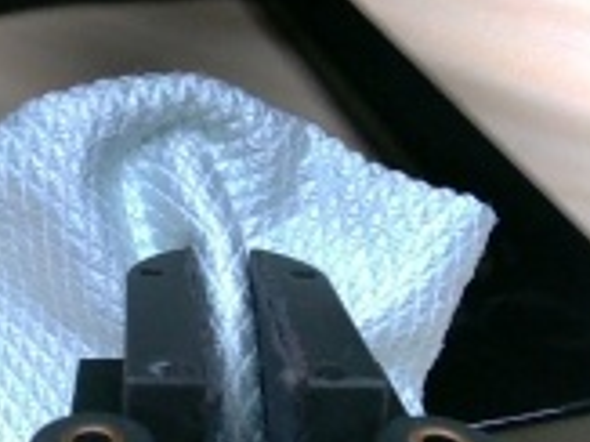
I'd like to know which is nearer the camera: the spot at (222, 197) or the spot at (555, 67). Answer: The spot at (222, 197)
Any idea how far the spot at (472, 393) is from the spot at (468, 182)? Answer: 8.4 cm
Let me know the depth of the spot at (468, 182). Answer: 23.9 cm
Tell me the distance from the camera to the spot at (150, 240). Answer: 8.9 cm
